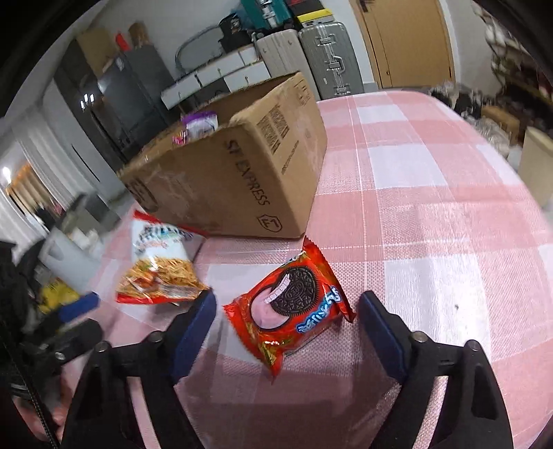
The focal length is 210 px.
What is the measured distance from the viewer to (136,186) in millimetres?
178

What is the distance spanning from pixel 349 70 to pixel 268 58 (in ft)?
1.974

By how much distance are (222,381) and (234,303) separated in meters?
0.060

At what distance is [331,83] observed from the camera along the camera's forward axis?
4.092 feet

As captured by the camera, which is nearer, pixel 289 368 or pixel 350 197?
pixel 289 368

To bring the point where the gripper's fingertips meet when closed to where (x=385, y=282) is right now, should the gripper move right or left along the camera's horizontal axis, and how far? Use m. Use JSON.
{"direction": "right", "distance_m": 0.063}

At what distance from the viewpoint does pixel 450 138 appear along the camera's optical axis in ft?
0.600

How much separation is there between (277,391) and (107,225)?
191.9 cm

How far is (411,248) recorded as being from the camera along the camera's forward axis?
0.430ft

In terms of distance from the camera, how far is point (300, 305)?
10.8 cm

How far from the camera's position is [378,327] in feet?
0.275

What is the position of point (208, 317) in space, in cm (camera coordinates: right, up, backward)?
(-4.2, -4.3, -10.4)

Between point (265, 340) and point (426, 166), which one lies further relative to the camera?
point (426, 166)

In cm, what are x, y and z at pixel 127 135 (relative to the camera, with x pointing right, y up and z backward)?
(-181.2, 117.8, -169.2)

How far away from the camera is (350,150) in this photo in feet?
0.741

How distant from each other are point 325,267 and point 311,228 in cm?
6.2

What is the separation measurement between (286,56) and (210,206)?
5.266 feet

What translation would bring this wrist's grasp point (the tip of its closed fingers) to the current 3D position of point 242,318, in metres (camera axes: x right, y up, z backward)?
(-0.030, -0.016, 0.000)

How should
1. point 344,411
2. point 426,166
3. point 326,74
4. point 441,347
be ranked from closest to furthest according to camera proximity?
point 441,347, point 344,411, point 426,166, point 326,74

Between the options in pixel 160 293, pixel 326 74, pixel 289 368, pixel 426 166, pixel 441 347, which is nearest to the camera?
pixel 441 347

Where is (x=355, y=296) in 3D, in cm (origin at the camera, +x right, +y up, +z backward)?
(4.4, -3.7, -12.8)

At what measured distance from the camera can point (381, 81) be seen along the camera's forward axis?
150.7 centimetres

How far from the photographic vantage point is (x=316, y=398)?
95 mm

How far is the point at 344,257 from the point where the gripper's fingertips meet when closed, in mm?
50

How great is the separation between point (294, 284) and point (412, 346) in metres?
0.071

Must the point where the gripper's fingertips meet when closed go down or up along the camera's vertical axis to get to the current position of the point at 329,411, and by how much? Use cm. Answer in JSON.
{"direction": "down", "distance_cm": 6.1}
